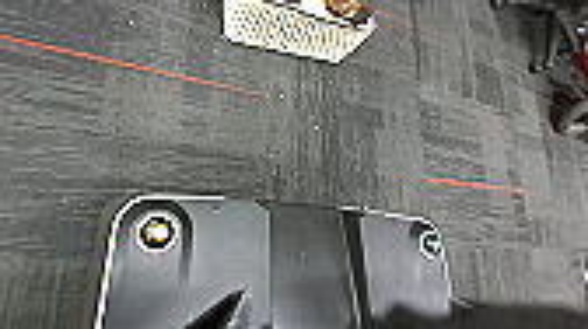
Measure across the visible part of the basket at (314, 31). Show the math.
True size ~ 40.5 cm
Endpoints: (225, 31), (372, 31)
Size in pixels = 372 - 225 = 147 px
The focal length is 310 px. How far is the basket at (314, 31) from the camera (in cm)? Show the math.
Distance from the camera = focal length * true size / size in pixels = 310 * 40.5 / 147 = 85.4 cm
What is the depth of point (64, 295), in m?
0.587
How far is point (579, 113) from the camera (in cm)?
159.8
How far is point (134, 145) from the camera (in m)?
0.696
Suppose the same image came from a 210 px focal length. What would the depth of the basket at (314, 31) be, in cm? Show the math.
Distance from the camera = focal length * true size / size in pixels = 210 * 40.5 / 147 = 57.9 cm
